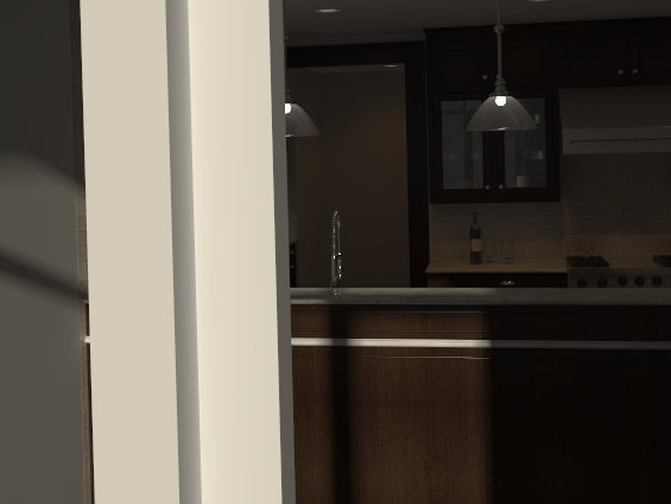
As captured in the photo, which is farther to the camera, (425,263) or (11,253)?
(425,263)

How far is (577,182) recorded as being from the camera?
7690 millimetres

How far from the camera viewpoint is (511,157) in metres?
7.45

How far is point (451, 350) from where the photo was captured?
460cm

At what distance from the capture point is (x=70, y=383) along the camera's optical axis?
465cm

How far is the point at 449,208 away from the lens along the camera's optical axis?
784cm

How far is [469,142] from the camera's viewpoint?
7.48 m

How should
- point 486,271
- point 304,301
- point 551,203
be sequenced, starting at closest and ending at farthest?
point 304,301
point 486,271
point 551,203

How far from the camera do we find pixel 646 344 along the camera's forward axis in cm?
447

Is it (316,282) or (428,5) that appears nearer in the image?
(428,5)

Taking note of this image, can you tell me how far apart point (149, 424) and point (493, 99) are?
13.5ft

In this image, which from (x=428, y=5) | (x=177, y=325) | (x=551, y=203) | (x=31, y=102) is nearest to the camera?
(x=177, y=325)

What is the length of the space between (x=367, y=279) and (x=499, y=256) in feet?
12.6

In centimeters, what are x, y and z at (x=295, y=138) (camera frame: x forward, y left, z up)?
(995, 39, 108)

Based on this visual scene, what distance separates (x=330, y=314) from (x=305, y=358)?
0.23m

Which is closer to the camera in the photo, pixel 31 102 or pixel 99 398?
pixel 99 398

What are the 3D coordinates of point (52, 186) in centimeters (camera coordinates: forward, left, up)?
(444, 122, 28)

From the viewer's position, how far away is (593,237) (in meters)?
7.71

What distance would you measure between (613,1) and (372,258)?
555 centimetres

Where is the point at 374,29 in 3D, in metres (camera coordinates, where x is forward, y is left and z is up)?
(7.37, -0.28, 1.58)

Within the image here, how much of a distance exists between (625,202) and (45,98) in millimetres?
4678

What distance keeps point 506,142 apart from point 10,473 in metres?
4.49

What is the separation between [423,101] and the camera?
777 cm
